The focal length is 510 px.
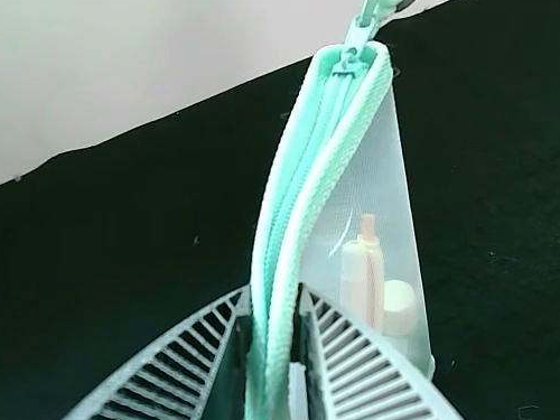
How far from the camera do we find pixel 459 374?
0.30 m

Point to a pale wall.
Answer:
(118, 50)

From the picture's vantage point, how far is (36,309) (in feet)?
1.46

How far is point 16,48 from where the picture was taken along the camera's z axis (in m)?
0.48

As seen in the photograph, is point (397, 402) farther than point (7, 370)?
No

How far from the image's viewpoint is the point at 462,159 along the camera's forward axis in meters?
0.40

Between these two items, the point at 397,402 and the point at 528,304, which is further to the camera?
the point at 528,304

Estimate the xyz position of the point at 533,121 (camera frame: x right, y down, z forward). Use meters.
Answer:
(0.209, -0.073, 0.418)

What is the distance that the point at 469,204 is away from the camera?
14.69 inches

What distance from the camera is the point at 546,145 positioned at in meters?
0.40

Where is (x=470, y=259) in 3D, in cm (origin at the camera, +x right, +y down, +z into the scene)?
(13.0, 3.4, 34.4)

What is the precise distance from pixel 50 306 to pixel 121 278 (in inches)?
2.49

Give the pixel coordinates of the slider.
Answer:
(346, 59)

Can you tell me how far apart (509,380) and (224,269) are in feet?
0.77

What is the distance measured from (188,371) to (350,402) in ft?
0.11

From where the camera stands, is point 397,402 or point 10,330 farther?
point 10,330

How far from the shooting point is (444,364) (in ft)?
0.99

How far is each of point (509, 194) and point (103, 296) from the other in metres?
0.34

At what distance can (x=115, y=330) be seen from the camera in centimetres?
41.8
